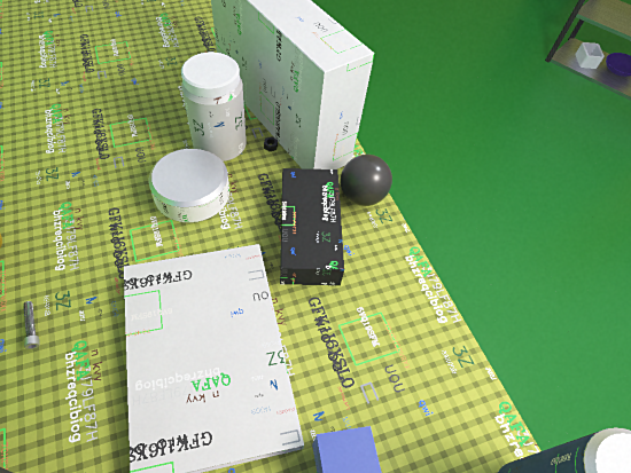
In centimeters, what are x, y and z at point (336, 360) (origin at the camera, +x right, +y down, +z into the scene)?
(1.9, 11.5, 41.8)

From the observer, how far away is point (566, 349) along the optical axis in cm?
125.6

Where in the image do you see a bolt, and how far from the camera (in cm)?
(30, 328), 40.0 cm

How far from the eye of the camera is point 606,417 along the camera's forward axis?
3.802 ft

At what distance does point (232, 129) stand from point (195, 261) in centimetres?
16.1

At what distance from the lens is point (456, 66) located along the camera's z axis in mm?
1952

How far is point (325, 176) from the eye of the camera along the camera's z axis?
503mm

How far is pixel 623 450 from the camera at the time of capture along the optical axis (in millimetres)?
264

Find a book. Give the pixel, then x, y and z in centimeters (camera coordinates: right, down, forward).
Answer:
(204,367), at (-9.7, 11.3, 38.5)

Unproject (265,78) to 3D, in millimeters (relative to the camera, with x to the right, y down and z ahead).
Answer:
(-58, -181, 526)

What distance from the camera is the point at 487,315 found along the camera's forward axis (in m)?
1.295

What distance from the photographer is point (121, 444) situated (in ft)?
1.180

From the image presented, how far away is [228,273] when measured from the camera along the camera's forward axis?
0.441 metres
